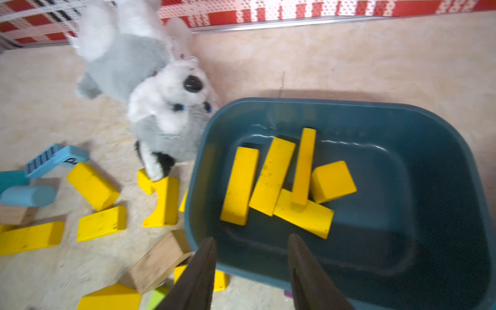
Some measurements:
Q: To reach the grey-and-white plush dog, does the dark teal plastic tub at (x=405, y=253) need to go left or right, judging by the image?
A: left
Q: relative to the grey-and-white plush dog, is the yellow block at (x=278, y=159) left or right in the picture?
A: right
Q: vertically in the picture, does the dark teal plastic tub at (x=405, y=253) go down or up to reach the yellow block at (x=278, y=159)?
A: up
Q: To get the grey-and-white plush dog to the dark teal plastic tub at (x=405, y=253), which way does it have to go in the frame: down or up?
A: down
